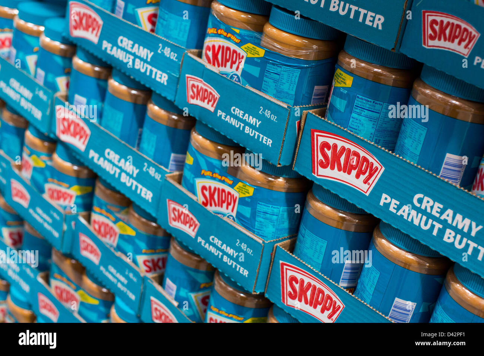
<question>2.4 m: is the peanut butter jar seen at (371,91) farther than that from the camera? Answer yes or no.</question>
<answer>no</answer>
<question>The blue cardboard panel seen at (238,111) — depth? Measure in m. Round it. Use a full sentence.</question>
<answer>From the viewpoint of this photo, the blue cardboard panel seen at (238,111) is 1.3 m away.</answer>
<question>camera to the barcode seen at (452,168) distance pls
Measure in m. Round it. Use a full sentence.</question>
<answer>The range from the camera to the barcode seen at (452,168) is 1.1 m.</answer>
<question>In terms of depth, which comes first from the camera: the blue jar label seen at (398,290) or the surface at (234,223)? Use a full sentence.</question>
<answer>Of the blue jar label seen at (398,290) and the surface at (234,223), the camera is closer to the blue jar label seen at (398,290).</answer>
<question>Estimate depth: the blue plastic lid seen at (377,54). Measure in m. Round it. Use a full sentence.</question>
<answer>In camera coordinates, the blue plastic lid seen at (377,54) has a depth of 1.2 m.</answer>
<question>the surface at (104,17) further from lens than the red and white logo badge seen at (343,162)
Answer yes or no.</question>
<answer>yes</answer>
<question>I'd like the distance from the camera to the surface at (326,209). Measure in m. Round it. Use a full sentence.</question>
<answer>From the viewpoint of this photo, the surface at (326,209) is 1.3 m away.</answer>
